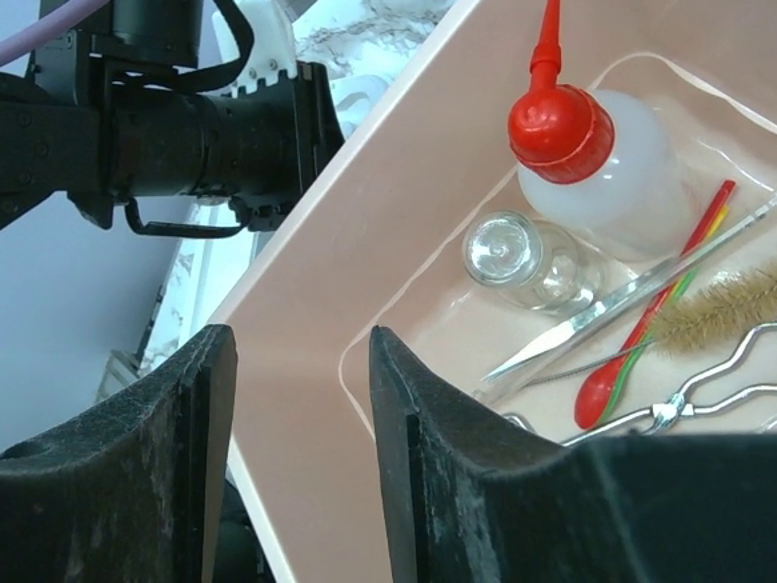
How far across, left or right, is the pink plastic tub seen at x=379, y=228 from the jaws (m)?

0.036 m to the right.

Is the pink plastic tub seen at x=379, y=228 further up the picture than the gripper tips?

Yes.

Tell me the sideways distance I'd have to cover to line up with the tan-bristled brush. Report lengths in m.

0.217 m to the right.

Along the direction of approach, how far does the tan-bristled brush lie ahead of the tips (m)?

0.081 m.

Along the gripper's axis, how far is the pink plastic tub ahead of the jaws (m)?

0.131 m.

